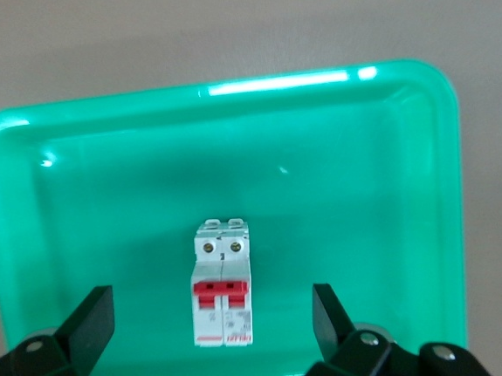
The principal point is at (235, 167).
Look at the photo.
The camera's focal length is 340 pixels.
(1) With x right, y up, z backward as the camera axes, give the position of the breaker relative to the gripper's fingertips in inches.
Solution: [0.1, -0.3, -1.4]
